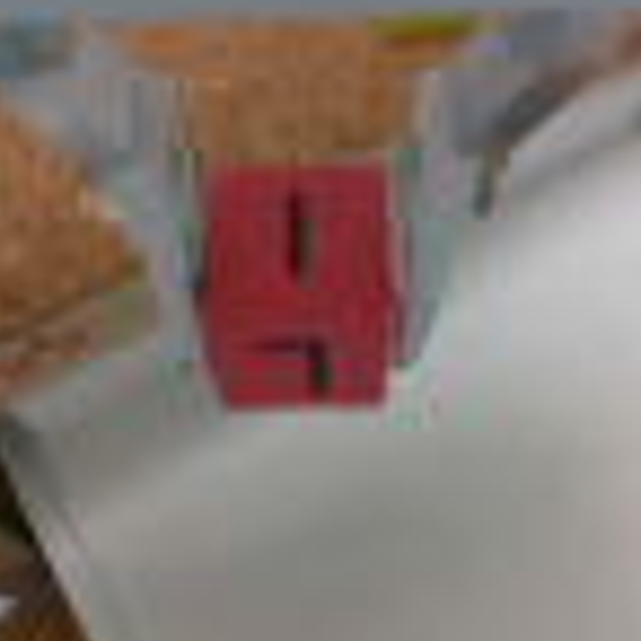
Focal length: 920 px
[request] How far back from the lens is the point at (13, 346) (cm)? Just the number.
[reply] 24.4
[request] How far back from the lens is the point at (285, 540) (cm)? Just the number.
[reply] 34.0
[request] How far back from the lens is the point at (311, 302) (cm)? Just the number.
[reply] 18.6
[request] How far back from the lens is the point at (522, 162) (cm)? Just the number.
[reply] 37.2
[request] How far back from the lens is the point at (100, 619) (cm)? Just the number.
[reply] 32.9
